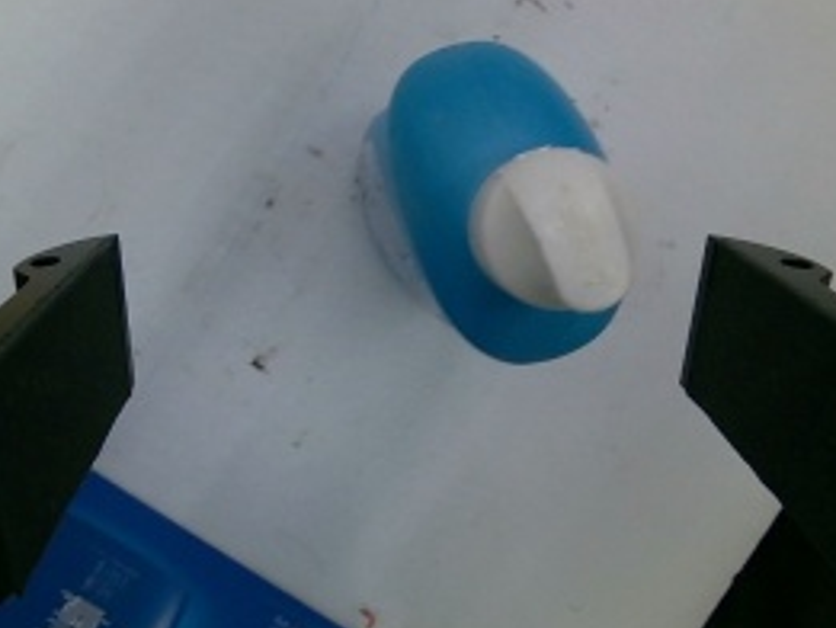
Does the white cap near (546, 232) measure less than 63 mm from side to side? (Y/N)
Y
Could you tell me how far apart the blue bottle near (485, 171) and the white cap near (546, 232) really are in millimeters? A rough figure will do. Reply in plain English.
The 3D distance between the blue bottle near (485, 171) and the white cap near (546, 232) comes to 27 mm.
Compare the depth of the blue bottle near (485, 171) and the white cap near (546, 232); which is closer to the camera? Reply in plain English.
From the camera's viewpoint, the closer of the blue bottle near (485, 171) and the white cap near (546, 232) is the white cap.
